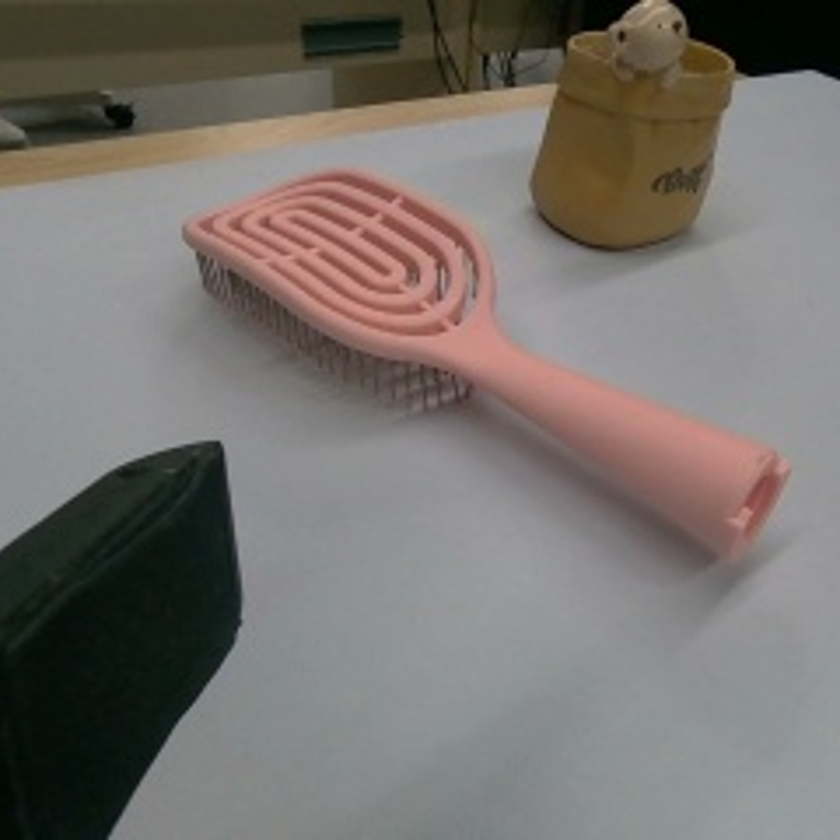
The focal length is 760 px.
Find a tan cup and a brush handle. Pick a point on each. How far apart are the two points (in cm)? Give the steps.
Tan cup: at (621, 180), depth: about 32.6 cm
Brush handle: at (701, 474), depth: about 19.2 cm
Gap across the image: about 11.7 cm
Depth gap = 32.6 - 19.2 = 13.4 cm
Straight-line distance = sqrt(gap across the image^2 + depth gap^2) = sqrt(11.7^2 + 13.4^2) = 17.8 cm
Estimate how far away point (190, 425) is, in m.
0.227
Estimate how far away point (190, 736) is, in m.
0.154
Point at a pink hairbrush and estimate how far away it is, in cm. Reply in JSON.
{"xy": [337, 253], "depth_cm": 25.1}
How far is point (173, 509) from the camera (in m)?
0.074
